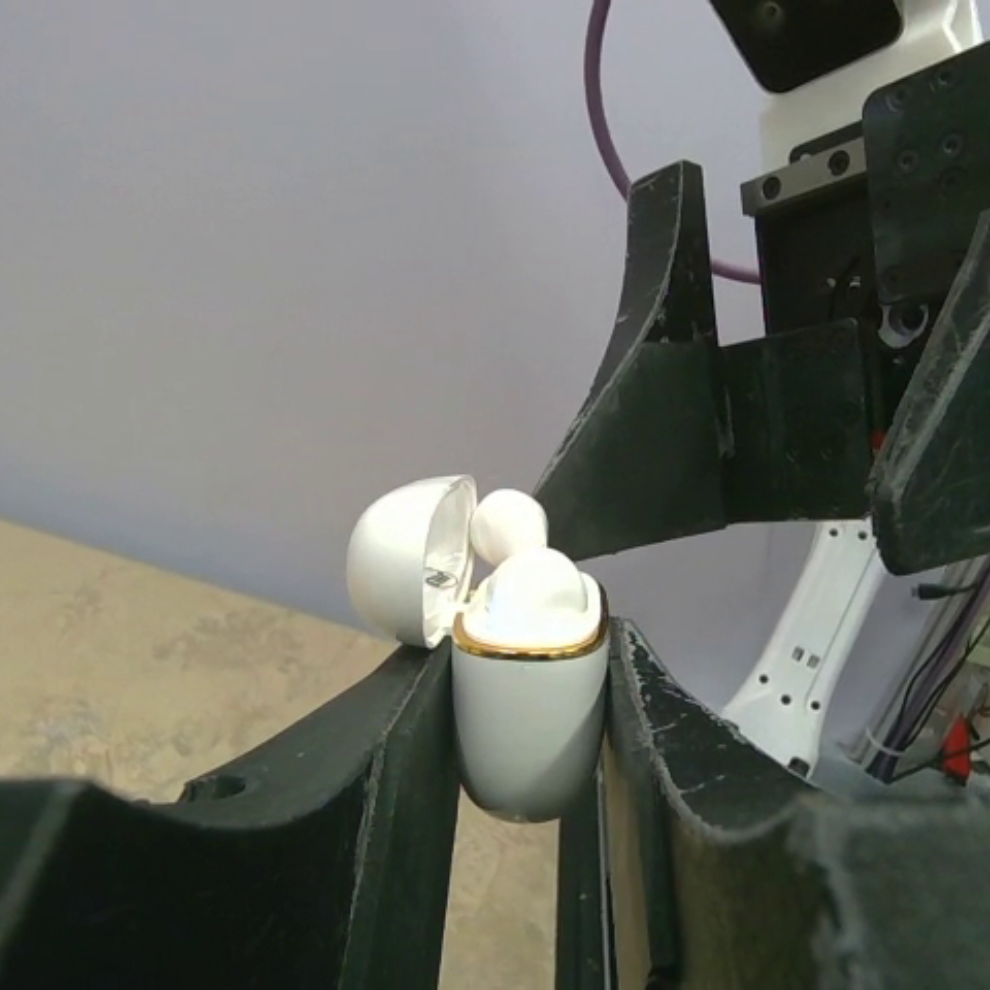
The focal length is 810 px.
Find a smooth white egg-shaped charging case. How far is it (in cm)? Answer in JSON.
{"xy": [531, 640], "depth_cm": 10.8}
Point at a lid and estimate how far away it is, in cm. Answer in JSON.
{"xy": [411, 557], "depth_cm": 10.9}
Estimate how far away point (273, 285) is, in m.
0.681
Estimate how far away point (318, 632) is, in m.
0.717
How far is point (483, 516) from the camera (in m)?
0.142
